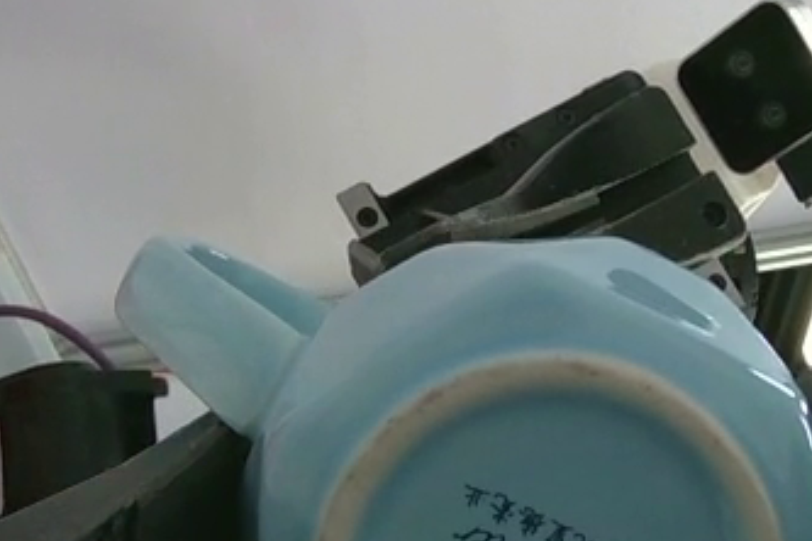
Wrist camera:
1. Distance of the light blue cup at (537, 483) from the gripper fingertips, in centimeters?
It measures 5.1 cm.
